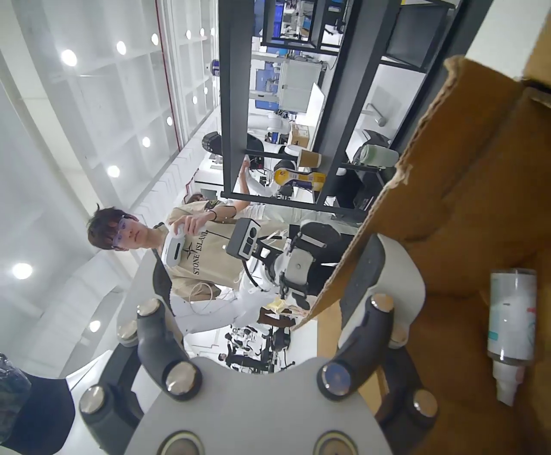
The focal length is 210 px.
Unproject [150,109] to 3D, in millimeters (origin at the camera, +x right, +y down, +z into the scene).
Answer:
(-2355, -2387, 4054)

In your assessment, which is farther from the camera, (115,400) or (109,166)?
(109,166)

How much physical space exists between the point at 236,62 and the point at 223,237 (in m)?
0.595

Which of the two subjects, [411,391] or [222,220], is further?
[222,220]

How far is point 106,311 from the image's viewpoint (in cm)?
364.9

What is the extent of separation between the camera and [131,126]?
3.744m

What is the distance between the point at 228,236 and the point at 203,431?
82.7 cm

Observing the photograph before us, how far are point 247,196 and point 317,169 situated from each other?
296 mm

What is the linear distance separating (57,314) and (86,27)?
4.047 m

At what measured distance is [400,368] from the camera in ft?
0.245

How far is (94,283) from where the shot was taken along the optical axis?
3353 millimetres

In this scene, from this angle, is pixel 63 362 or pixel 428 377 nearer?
pixel 428 377

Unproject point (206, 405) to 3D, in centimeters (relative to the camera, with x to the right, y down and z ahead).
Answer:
(-1.6, 4.7, 5.4)

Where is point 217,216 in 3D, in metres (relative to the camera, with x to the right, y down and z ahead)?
(-0.211, -0.045, 0.874)

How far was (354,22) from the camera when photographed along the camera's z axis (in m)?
0.552

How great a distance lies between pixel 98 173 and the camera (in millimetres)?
3260

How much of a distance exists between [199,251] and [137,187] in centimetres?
414.7

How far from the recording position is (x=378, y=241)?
0.304 feet

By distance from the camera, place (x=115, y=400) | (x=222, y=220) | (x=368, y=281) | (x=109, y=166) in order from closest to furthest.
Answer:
(x=115, y=400) → (x=368, y=281) → (x=222, y=220) → (x=109, y=166)

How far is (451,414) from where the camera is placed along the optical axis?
175 mm

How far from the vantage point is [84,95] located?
2.795 meters

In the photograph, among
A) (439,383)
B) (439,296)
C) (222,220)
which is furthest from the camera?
(222,220)

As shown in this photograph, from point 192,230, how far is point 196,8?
219.82 inches
